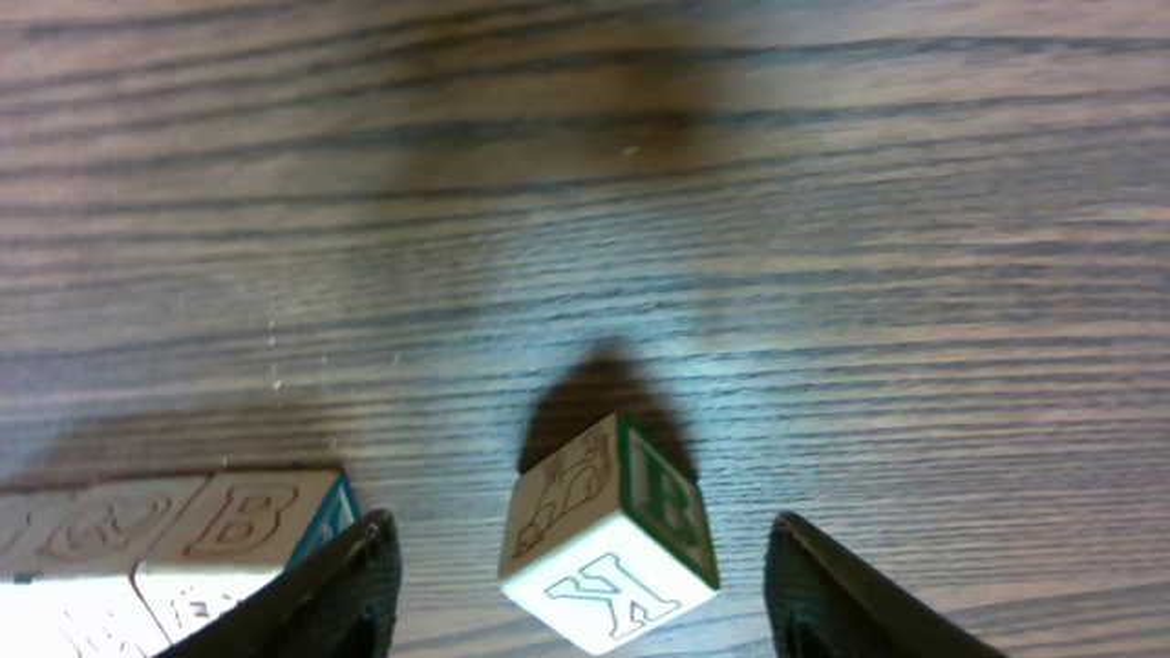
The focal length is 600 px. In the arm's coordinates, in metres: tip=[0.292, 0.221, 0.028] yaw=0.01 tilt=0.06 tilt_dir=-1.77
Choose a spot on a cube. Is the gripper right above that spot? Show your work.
Cube: at (607, 556)
Where the gripper would land: (580, 484)
Error right in the image ≈ 0.006 m
Error up in the image ≈ -0.010 m
Image right, in the arm's axes = (cos(yaw), sin(yaw)) = (cos(0.01), sin(0.01)) = (1.000, 0.010)
Image up, in the arm's axes = (-sin(yaw), cos(yaw)) = (-0.010, 1.000)
Move = error right · image right + error up · image up = 0.006 · (1.000, 0.010) + (-0.010) · (-0.010, 1.000) = (0.006, -0.010) m
Goal = tip + move = (0.292, 0.221) + (0.006, -0.010) = (0.298, 0.211) m
Length of the move = √(0.006² + (-0.010)²) = 0.012 m
Lined up (within 0.02 m)? 0.012 < 0.02, so yes
